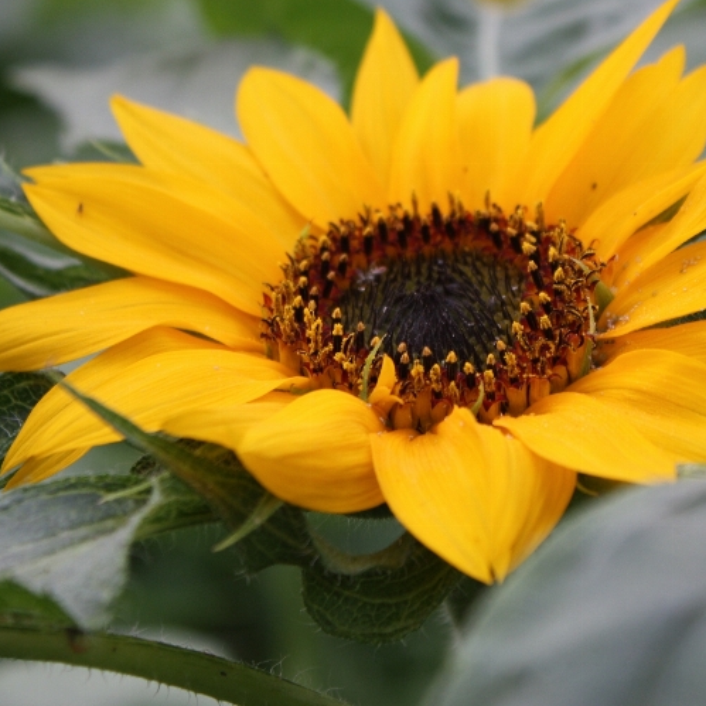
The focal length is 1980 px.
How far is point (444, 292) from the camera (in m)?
0.34
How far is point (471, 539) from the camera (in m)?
0.26
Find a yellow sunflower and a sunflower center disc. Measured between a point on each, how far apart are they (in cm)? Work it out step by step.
Yellow sunflower: at (436, 296), depth ≈ 33.8 cm
Sunflower center disc: at (439, 310), depth ≈ 33.4 cm
Offset in the image plane ≈ 0.2 cm
Depth offset = 33.8 - 33.4 = 0.4 cm
Straight-line distance = sqrt(offset in the image plane^2 + depth offset^2) = sqrt(0.2^2 + 0.4^2) = 0.4 cm
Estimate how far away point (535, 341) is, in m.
0.32
